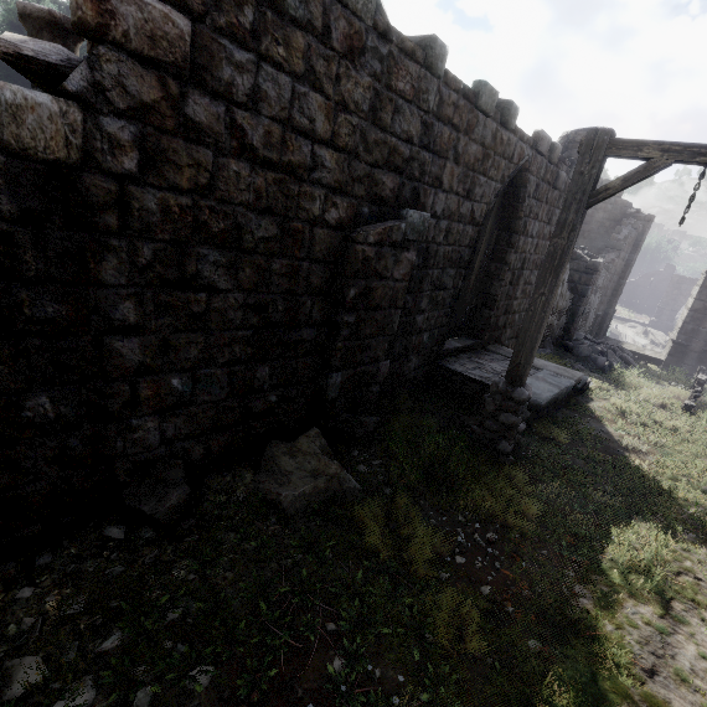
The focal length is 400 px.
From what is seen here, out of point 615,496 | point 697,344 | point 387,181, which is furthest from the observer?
point 697,344

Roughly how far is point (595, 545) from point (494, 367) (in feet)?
15.9

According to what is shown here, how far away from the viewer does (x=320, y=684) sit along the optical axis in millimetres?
2841

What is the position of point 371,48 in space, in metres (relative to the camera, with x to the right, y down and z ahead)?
(0.21, -3.30, 4.45)

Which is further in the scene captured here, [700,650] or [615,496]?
[615,496]

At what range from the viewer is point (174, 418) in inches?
164

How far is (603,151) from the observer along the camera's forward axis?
16.4 ft

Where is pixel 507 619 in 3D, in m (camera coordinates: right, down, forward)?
(1.46, 2.51, 3.59)

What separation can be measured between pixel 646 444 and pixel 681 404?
6.29m

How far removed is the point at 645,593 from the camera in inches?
156

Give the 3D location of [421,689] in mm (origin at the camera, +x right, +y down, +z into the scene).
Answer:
(501, 2471, 2809)

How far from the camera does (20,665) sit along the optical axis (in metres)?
2.57

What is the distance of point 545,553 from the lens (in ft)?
14.6

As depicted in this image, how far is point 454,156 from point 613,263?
18521 millimetres

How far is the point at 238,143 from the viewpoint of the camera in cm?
371

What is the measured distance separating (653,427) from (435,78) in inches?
355

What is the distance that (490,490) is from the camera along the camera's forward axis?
5387mm

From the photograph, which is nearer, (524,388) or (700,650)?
(700,650)

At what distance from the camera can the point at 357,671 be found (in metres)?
2.94

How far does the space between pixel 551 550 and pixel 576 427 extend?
427cm

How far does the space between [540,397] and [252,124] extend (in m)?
6.61

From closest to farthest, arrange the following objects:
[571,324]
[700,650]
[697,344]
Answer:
[700,650] → [571,324] → [697,344]

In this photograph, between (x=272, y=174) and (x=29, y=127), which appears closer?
(x=29, y=127)
